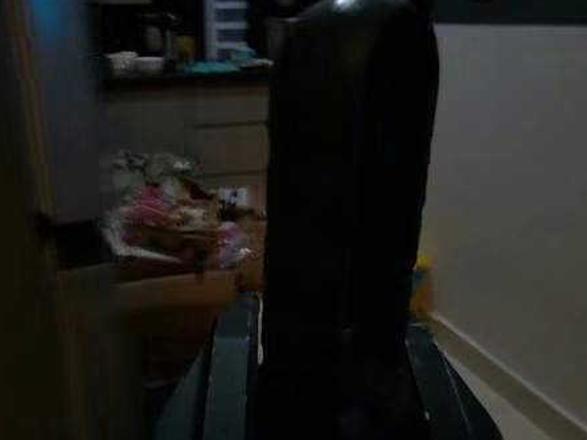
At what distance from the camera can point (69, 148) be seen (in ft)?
1.41

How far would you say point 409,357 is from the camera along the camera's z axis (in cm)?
8.1

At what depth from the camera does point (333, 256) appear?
0.07m

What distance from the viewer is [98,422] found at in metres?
0.51

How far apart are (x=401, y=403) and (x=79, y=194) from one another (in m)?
0.42

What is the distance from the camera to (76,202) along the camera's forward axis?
0.44m

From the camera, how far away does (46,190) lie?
42.3cm

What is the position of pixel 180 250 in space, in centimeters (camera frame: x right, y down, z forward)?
(-32.9, 8.9, 155.2)

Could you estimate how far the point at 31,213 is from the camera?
426mm

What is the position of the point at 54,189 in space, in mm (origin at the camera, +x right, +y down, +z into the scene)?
(-191, -24, 422)

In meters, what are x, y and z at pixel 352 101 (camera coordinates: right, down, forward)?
(0.007, -0.015, 0.067)

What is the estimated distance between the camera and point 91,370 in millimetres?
489

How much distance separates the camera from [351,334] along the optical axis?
0.07 m
